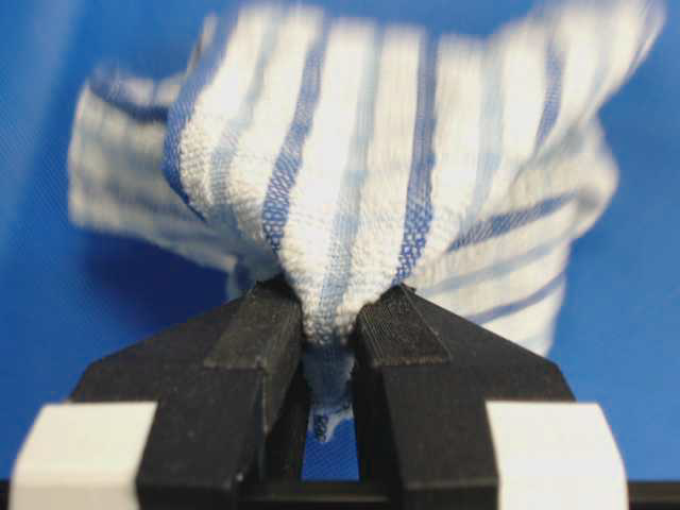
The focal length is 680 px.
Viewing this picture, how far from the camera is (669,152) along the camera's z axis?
0.630ft

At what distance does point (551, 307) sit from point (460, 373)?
0.297ft

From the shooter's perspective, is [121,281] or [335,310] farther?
[121,281]

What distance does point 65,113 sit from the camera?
19.6 cm

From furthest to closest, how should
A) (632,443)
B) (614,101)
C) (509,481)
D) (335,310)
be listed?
(614,101) > (632,443) > (335,310) > (509,481)

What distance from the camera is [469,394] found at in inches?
3.50

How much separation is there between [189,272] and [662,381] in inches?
4.92

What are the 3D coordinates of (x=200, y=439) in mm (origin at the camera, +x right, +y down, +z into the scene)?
(-16, 23, 82)

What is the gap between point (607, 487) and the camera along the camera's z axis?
0.076 meters

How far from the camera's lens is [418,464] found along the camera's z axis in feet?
0.252

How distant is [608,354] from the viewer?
0.172 meters

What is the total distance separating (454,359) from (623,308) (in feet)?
0.326

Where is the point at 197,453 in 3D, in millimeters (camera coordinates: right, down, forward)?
(-15, 24, 79)

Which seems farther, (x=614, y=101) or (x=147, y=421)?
(x=614, y=101)

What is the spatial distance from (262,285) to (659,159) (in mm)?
126

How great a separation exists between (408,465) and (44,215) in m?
0.145

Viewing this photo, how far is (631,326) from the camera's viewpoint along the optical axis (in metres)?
0.175

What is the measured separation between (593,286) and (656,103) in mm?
62

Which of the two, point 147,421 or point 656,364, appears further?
point 656,364

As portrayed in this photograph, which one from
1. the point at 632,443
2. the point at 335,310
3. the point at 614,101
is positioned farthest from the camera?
the point at 614,101

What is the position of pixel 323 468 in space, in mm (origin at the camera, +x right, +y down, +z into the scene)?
(-1, 54, 167)

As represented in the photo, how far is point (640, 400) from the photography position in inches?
6.64

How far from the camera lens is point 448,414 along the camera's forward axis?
0.286 feet
